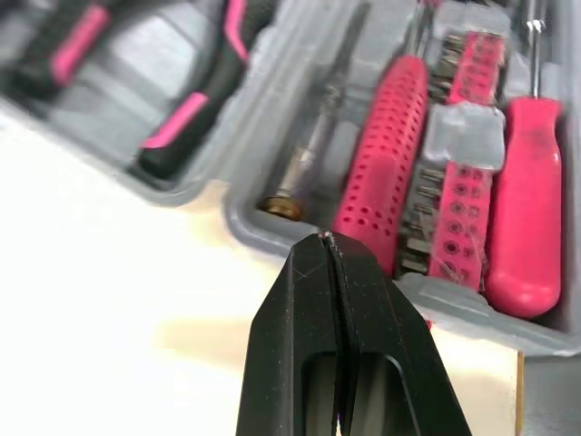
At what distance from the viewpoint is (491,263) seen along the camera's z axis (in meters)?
0.113

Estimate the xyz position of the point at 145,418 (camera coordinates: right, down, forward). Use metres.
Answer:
(-0.040, 0.055, 0.096)

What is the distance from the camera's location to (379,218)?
11.3 cm

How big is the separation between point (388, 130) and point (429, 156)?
0.062 ft

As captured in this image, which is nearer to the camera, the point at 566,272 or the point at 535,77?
the point at 566,272

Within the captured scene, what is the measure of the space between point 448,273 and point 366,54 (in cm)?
9.5

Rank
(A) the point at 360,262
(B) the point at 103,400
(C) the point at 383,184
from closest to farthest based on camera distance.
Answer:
(A) the point at 360,262 < (B) the point at 103,400 < (C) the point at 383,184

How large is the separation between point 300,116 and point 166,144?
4.9 cm

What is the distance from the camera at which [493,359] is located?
0.109 metres

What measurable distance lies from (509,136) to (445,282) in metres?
0.070

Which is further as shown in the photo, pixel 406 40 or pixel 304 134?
pixel 406 40

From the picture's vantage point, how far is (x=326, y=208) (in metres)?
0.120

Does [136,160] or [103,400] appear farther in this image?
[136,160]

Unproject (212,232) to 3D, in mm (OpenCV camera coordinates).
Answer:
(-25, 5, 116)

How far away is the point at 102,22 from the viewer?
0.484ft

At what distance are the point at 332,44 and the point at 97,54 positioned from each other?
0.317 ft

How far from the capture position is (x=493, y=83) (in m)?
0.147

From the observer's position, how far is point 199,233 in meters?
0.116

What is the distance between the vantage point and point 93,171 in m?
0.121

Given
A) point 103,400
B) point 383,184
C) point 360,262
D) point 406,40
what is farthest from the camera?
point 406,40

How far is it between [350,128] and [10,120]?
12.4cm

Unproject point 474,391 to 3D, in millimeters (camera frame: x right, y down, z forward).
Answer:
(55, 51, 105)

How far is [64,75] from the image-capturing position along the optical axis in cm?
13.5
